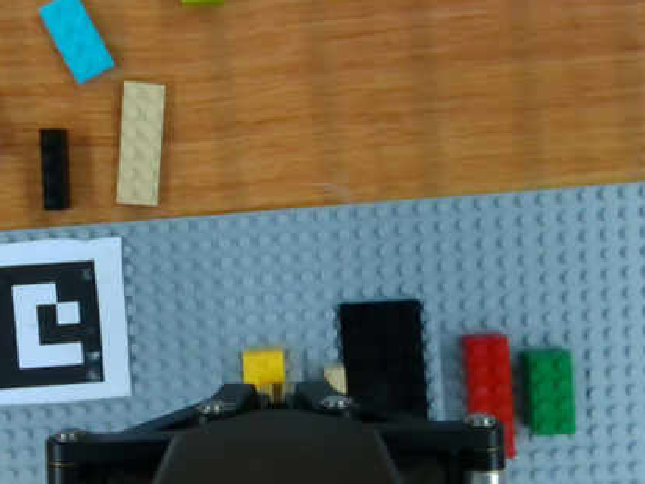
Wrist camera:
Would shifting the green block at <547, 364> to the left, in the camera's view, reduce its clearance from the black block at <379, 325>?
Yes.

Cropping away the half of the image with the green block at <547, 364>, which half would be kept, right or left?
Left.

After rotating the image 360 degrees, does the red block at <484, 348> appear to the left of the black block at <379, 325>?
No.

